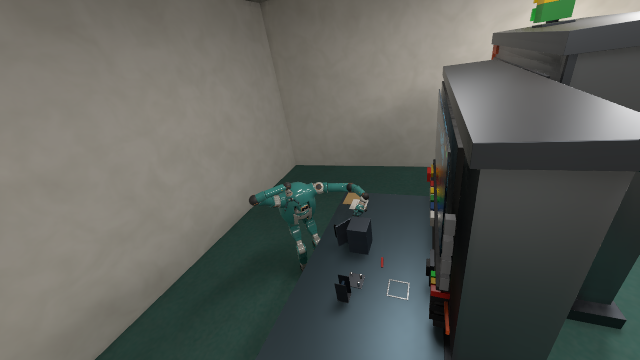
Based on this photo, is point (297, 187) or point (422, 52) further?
point (422, 52)

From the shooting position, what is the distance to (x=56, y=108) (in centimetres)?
209.3

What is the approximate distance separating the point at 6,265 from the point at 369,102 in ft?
15.863

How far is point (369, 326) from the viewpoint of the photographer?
4.871 feet

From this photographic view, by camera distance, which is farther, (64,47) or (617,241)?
(64,47)

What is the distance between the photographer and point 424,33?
382.9cm

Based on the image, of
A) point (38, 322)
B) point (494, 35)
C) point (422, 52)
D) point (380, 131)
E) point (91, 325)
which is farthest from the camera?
point (380, 131)

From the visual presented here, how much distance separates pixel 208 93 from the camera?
353.4 centimetres

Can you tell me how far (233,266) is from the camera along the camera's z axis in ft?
10.612

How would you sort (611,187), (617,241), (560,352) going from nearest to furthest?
(611,187) < (617,241) < (560,352)

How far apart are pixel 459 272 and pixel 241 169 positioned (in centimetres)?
375.1

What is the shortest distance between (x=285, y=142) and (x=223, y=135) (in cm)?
184.6

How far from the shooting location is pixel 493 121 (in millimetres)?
791

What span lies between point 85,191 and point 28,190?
0.360m

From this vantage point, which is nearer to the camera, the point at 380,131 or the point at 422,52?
the point at 422,52

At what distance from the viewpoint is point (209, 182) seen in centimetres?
360.6

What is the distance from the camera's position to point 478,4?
135.79 inches

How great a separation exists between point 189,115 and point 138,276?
6.688 ft

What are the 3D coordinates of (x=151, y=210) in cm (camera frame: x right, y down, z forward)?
(-197.0, 35.7, 285.3)

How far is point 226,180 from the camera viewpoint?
391.3 centimetres

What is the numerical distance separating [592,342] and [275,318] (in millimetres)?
2624

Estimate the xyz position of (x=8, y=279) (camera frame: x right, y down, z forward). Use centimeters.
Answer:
(-240.3, 76.8, 188.3)

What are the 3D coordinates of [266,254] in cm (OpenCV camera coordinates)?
(-73.2, 101.9, 333.6)
